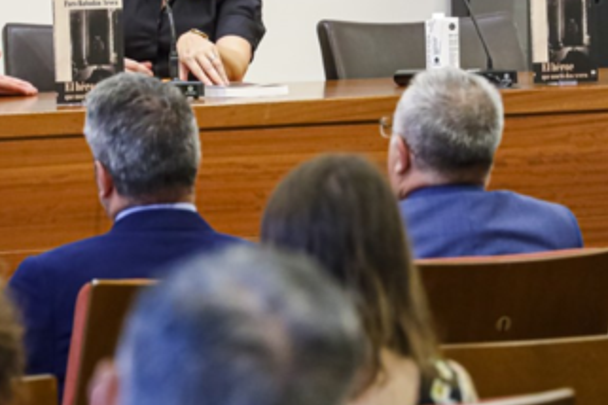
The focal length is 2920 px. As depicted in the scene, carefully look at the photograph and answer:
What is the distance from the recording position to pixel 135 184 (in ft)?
15.9

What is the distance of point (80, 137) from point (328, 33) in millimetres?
1958

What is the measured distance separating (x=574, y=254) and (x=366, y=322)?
120cm

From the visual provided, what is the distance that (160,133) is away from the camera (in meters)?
4.84

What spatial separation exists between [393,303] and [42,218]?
3.22 m

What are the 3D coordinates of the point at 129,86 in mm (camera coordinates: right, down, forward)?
(-297, -199, 4974)

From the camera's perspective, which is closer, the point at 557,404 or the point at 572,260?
the point at 557,404

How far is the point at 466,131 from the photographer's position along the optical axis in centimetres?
510

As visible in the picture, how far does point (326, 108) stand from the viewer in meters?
6.84

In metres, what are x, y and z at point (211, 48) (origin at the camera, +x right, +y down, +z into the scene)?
(-0.24, -0.39, 7.42)

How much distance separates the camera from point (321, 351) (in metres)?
1.61

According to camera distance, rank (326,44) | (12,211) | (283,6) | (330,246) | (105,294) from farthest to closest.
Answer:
(283,6) > (326,44) > (12,211) > (105,294) > (330,246)

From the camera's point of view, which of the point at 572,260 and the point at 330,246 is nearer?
the point at 330,246

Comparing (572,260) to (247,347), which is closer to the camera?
(247,347)

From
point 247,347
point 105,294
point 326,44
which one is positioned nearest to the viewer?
point 247,347

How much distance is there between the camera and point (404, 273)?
11.4ft

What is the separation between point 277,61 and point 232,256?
10.7 metres

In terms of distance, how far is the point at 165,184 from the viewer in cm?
484

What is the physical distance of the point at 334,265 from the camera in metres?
3.44

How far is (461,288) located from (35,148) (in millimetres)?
2243

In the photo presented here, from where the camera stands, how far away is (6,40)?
326 inches

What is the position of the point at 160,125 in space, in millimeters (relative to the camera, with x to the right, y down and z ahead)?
(-239, -128, 4849)

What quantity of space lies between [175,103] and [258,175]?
185 centimetres
